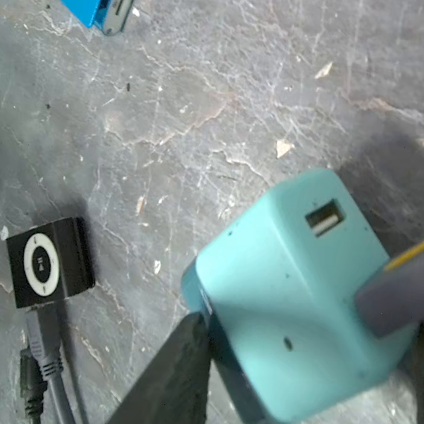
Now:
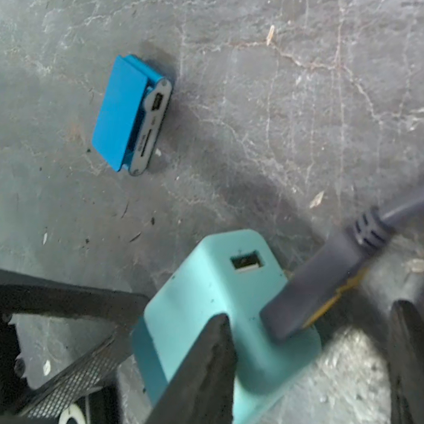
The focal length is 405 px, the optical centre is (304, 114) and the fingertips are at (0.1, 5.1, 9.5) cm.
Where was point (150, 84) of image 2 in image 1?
out of view
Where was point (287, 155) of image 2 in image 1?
[293, 20]
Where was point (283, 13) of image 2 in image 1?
out of view
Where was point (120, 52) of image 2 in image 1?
out of view
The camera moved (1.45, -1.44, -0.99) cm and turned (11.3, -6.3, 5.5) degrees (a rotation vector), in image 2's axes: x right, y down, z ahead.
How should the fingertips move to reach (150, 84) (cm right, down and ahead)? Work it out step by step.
Match in image 1: out of view, so can't triangulate
Depth by eye ≈ 16.4 cm
Right of the camera = (x − centre x) × depth / focal length = (150 − 304) × 16.4 / 405 = -6.2 cm
Down from the camera = (y − centre y) × depth / focal length = (84 − 114) × 16.4 / 405 = -1.2 cm
Offset = (right, down, depth) − fingertips = (-6.2, -1.2, 16.4) − (0.1, 5.1, 9.5) = (-6.3, -6.3, 6.9) cm
Between the fingers? no
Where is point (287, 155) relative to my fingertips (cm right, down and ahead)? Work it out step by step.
Match in image 1: (293, 20)
Lens distortion: small, but non-square pixels can throw off triangulation
Depth by eye ≈ 13.2 cm
Right of the camera = (x − centre x) × depth / focal length = (287 − 304) × 13.2 / 405 = -0.6 cm
Down from the camera = (y − centre y) × depth / focal length = (155 − 114) × 13.2 / 405 = 1.3 cm
Offset = (right, down, depth) − fingertips = (-0.6, 1.3, 13.2) − (0.1, 5.1, 9.5) = (-0.7, -3.8, 3.7) cm
Between the fingers? no
